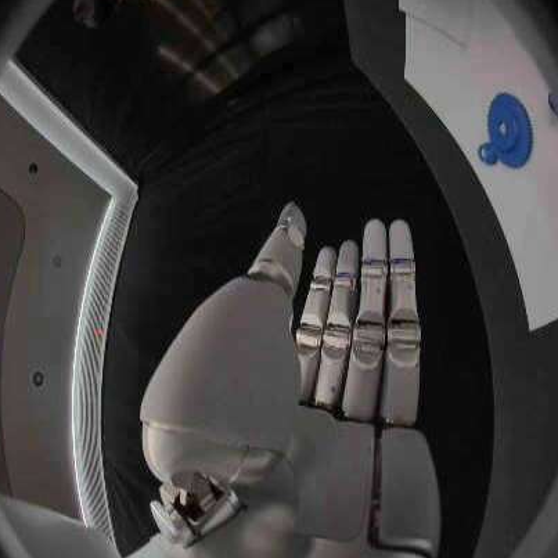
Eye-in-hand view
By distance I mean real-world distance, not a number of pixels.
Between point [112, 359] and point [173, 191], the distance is nine hundred forty-one millimetres.
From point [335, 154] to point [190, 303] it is eight hundred eleven millimetres.
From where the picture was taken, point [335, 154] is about seven hundred thirty-four millimetres away.
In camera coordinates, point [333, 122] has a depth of seven hundred ninety-six millimetres.
